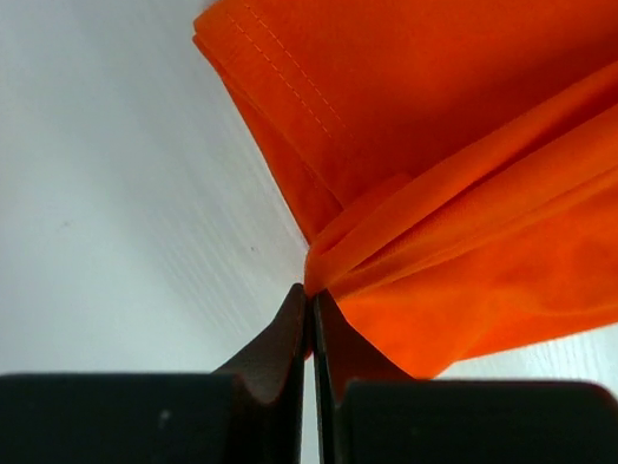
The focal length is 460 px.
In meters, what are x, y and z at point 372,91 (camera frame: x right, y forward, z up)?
(0.021, 0.151, 0.046)

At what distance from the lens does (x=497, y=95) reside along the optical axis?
0.483 ft

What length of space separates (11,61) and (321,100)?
0.378 feet

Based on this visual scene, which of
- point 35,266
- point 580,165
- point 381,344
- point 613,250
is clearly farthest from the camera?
point 35,266

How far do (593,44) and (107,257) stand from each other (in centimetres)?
20.4

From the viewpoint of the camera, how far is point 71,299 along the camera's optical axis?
0.752ft

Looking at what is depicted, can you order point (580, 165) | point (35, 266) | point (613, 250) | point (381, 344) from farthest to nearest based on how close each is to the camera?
point (35, 266) → point (381, 344) → point (613, 250) → point (580, 165)

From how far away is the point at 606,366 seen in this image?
0.200 m

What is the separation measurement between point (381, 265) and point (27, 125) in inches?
5.78

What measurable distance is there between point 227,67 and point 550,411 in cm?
14.0

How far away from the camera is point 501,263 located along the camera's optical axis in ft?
0.550

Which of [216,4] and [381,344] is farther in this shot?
[381,344]

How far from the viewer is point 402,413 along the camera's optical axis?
0.104 feet

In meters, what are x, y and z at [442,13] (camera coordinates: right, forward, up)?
(0.040, 0.136, 0.065)

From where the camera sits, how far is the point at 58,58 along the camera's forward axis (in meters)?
0.166

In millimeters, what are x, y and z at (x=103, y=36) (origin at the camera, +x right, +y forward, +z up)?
(-70, 160, 67)

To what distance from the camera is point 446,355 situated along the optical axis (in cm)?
19.6

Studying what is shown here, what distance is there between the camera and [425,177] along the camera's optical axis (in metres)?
0.146

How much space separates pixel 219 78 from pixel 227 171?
0.035m

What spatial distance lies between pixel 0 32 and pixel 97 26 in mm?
37

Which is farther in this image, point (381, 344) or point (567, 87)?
point (381, 344)

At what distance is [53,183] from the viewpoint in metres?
0.195

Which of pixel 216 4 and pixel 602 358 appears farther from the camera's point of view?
pixel 602 358
